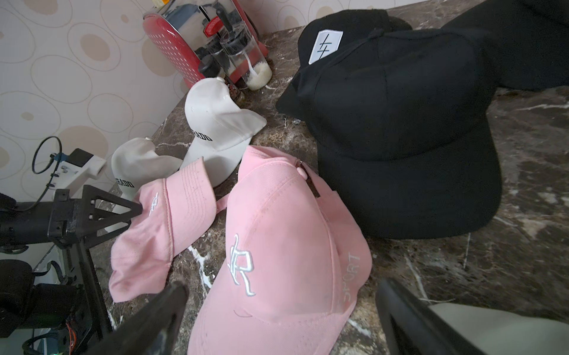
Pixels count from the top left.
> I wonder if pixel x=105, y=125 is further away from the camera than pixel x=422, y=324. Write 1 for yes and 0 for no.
1
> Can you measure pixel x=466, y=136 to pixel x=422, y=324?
8.2 inches
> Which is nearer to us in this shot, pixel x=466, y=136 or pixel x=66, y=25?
Pixel x=466, y=136
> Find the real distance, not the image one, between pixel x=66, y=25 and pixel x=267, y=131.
22.7 inches
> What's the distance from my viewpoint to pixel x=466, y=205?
7.0 inches
